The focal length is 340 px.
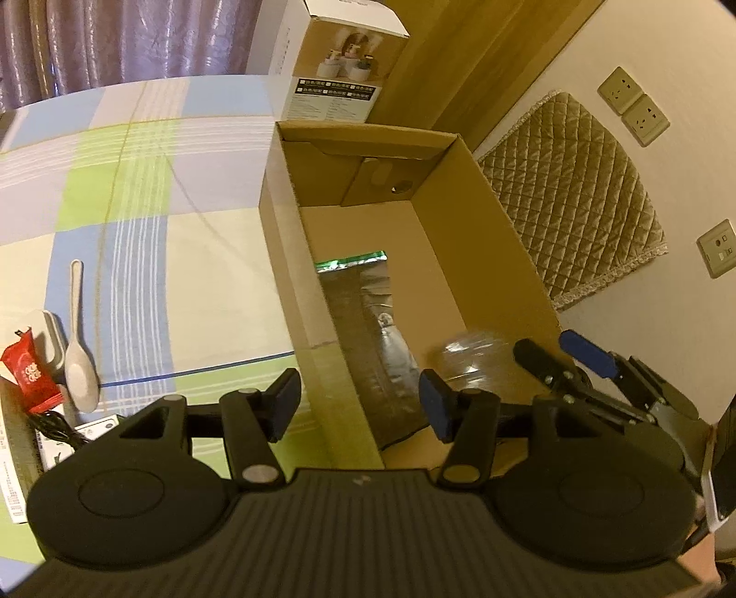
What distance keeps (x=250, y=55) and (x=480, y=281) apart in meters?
1.313

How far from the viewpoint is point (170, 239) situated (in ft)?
1.045

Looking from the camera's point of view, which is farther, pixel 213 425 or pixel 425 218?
pixel 425 218

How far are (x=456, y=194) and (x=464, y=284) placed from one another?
0.353 ft

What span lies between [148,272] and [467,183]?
1.159ft

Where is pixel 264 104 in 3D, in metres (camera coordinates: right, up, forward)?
(-0.146, 0.285, 0.446)

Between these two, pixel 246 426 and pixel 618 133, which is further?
pixel 618 133

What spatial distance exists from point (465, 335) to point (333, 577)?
1.240 feet

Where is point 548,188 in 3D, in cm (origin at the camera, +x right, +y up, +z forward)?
(40.4, 22.9, 64.2)

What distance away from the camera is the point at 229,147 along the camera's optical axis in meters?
0.392

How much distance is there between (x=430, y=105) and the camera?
0.671 metres

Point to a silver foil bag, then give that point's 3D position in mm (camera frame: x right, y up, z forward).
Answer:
(368, 331), at (5, -32, 300)

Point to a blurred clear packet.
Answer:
(474, 355)

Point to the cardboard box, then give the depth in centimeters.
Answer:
[497, 257], 34.2 centimeters

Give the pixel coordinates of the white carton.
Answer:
(11,478)

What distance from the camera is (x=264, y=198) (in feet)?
1.092

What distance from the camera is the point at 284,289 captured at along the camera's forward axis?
0.307 m

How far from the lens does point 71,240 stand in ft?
0.884

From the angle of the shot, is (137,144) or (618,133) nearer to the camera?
(137,144)

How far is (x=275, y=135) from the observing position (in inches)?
10.39

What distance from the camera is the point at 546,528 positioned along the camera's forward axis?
0.134ft
